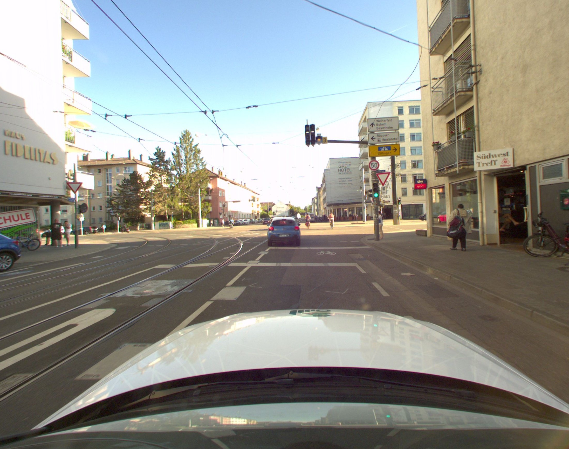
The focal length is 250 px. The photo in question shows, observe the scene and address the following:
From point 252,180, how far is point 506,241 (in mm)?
55247

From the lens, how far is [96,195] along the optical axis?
6033 cm

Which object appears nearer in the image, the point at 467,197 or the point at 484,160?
the point at 484,160

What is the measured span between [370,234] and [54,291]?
16348mm

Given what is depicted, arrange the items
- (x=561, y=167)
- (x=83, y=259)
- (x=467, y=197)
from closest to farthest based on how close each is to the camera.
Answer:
(x=561, y=167), (x=467, y=197), (x=83, y=259)

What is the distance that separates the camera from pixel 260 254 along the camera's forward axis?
34.2 ft

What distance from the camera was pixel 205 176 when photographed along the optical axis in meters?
53.7

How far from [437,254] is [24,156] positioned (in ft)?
66.8

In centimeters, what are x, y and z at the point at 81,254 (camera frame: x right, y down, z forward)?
(-1065, 151, 1448)

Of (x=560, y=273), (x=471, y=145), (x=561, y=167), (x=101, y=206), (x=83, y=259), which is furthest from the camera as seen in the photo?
(x=101, y=206)

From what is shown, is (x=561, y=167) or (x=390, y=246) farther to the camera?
(x=390, y=246)

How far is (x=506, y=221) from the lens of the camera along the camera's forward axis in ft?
28.8

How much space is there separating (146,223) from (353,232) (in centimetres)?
5514

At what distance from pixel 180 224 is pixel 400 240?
47701 mm

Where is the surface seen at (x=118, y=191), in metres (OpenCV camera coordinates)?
(-32.51, -6.64, 52.80)

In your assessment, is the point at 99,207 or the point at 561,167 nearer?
the point at 561,167

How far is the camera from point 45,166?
617 inches

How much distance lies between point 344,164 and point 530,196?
58.6 metres

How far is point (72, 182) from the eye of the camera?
2047 cm

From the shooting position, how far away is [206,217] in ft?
209

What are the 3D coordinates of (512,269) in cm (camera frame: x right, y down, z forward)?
(514, 101, 525)

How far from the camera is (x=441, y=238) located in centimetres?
1168

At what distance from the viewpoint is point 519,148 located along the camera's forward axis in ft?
22.5
